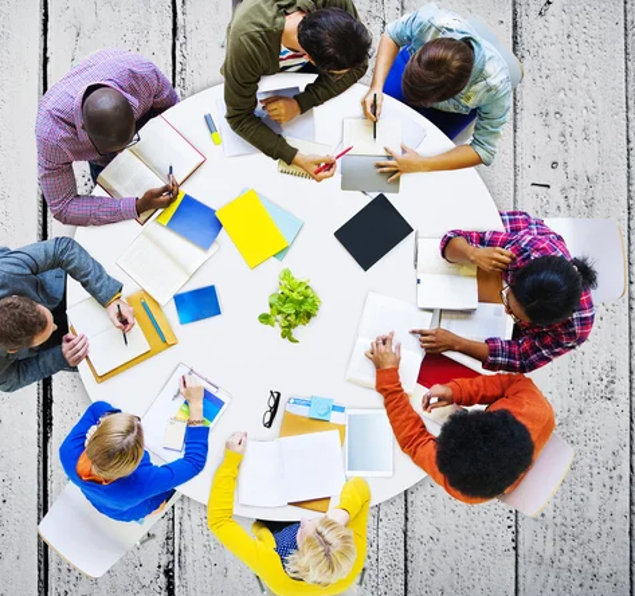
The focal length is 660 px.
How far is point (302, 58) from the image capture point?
212 centimetres

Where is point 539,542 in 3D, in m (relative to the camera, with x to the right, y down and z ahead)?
(0.92, 1.02, 2.78)

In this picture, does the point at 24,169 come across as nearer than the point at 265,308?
No

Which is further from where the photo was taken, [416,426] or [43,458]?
[43,458]

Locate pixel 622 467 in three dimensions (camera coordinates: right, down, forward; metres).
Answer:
(1.26, 0.70, 2.79)

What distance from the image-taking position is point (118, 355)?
199 centimetres

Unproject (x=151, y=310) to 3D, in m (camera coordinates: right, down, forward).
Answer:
(-0.51, 0.04, 2.00)

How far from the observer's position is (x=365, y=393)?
6.65 ft

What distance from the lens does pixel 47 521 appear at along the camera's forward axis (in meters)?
1.98

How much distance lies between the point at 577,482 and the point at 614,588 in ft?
1.56

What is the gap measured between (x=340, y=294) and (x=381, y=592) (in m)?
1.43

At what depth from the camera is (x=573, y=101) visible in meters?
2.79

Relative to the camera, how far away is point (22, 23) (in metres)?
2.67

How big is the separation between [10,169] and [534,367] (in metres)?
2.14

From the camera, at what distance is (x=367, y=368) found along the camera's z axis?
6.63ft

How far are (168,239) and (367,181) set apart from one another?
64cm

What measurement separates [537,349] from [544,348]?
0.02m

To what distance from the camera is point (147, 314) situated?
2002 millimetres

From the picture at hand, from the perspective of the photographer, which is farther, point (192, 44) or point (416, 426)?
point (192, 44)

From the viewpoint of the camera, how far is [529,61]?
2.80m

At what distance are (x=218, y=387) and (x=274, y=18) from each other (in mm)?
1113
